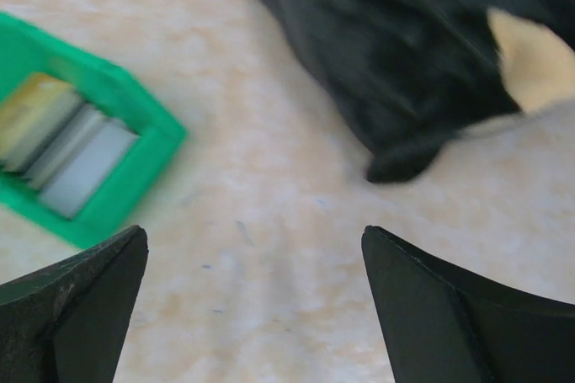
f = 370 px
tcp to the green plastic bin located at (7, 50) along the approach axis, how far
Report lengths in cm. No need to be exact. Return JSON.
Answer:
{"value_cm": 20}
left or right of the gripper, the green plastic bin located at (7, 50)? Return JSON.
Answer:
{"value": "left"}
